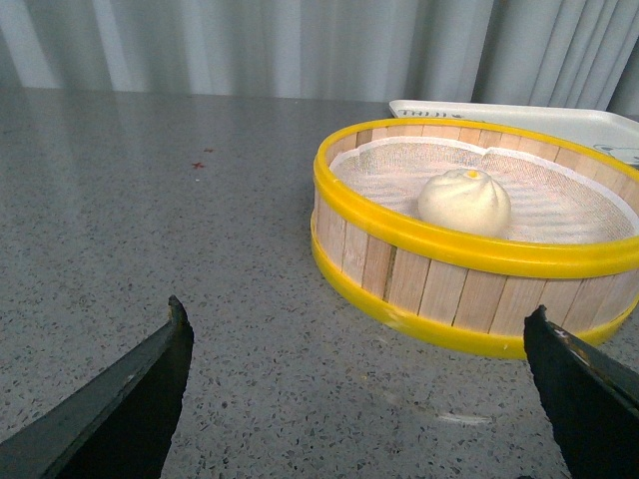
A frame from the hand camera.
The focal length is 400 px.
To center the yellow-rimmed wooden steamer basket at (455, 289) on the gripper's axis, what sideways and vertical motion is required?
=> right: 5.8 centimetres, down: 4.6 centimetres
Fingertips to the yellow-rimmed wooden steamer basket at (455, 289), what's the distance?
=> approx. 10.9 centimetres
